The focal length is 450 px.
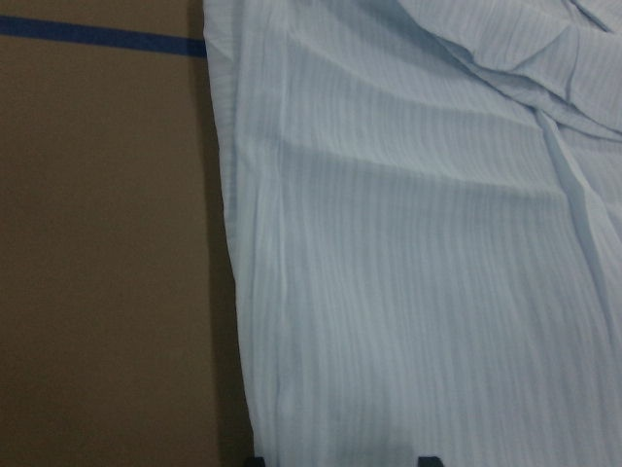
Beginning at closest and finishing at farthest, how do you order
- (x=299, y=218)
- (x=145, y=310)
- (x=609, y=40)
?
(x=145, y=310), (x=299, y=218), (x=609, y=40)

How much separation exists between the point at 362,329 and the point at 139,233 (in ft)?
0.295

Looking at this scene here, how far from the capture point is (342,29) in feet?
0.741

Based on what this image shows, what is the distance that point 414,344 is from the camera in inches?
6.75

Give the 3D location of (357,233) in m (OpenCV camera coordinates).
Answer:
(0.019, -0.001, 0.184)

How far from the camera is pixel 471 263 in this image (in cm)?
19.2

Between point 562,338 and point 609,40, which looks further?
point 609,40

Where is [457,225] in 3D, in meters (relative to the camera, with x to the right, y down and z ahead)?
(0.064, -0.005, 0.198)

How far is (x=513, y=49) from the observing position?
0.794 ft

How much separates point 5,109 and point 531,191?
0.745ft

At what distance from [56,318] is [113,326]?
0.018 metres

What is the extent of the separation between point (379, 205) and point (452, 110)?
72 millimetres

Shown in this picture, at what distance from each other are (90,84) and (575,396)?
23.5 centimetres

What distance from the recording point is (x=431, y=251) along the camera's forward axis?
19.0 cm

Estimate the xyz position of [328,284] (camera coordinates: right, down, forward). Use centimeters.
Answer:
(0.7, 1.8, 17.1)

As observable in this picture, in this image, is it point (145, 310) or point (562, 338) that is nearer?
point (145, 310)

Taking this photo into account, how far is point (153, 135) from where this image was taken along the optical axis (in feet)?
0.605

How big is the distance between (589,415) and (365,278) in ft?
0.348

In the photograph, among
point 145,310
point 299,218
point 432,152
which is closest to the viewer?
point 145,310

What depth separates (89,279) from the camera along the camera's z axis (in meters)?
0.158

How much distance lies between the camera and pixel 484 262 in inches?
7.63

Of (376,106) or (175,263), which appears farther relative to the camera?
(376,106)

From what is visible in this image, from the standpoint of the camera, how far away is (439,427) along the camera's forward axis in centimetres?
16.4
